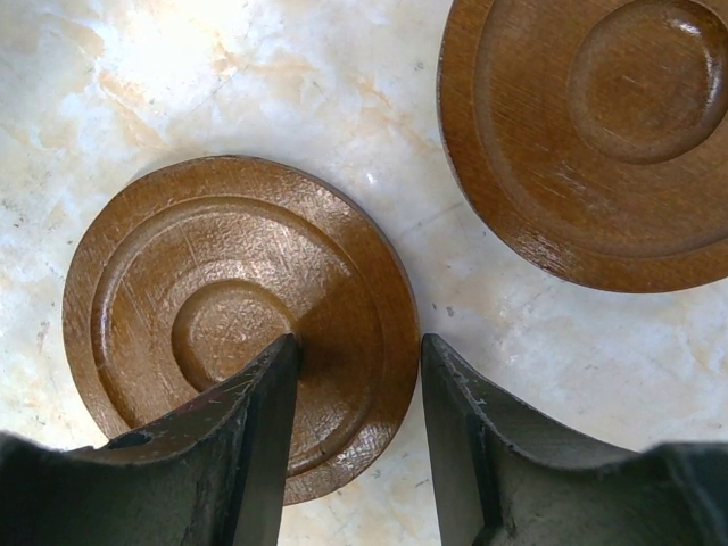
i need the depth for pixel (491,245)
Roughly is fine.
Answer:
Approximately 14 centimeters
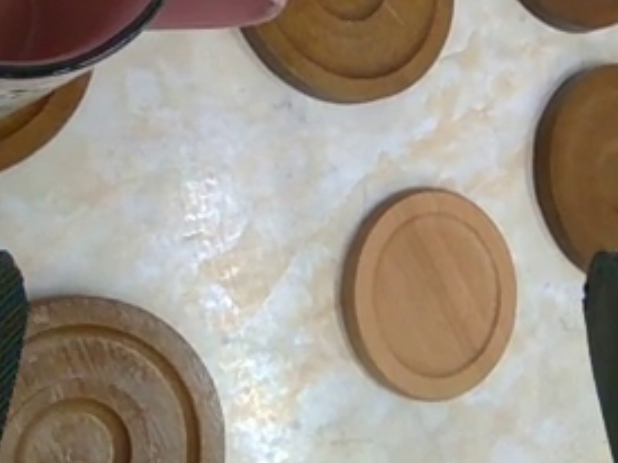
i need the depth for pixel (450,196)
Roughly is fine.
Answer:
Approximately 42 centimeters
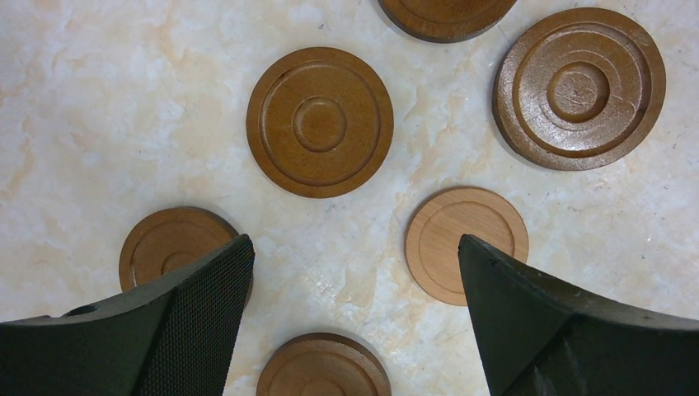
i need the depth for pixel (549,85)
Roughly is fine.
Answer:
Approximately 25 centimeters
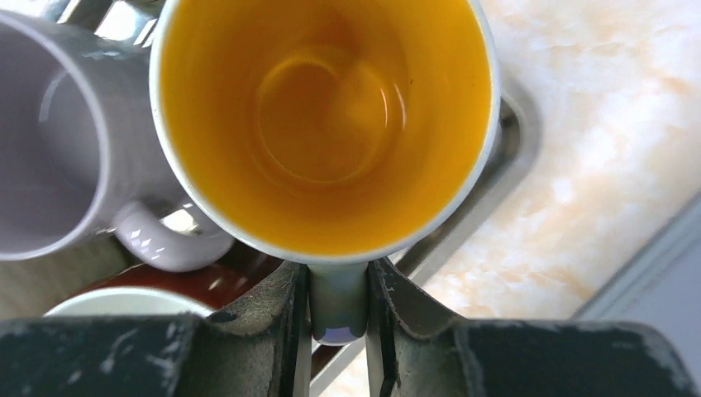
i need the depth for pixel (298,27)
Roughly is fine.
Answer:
Approximately 13 centimeters
